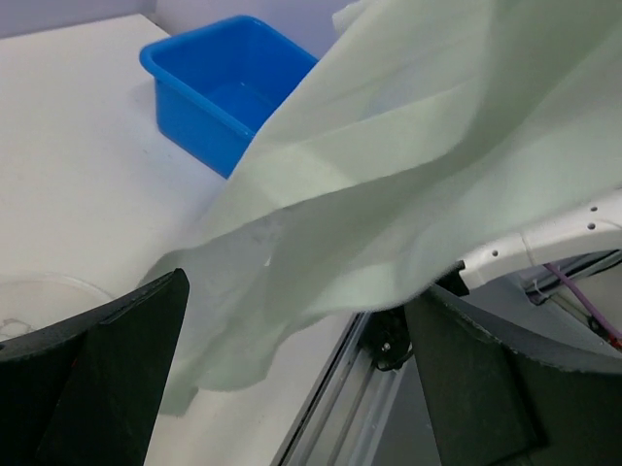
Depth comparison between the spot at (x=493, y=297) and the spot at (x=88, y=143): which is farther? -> The spot at (x=493, y=297) is the more distant one.
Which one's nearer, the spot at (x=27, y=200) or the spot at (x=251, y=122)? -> The nearer one is the spot at (x=27, y=200).
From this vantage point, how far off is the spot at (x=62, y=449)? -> 7.7 cm or so.
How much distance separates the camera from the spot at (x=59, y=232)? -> I'd say 45.3 cm.
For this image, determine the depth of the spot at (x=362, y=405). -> About 47.9 cm from the camera.
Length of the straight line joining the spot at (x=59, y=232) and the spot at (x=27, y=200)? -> About 6.0 cm apart.
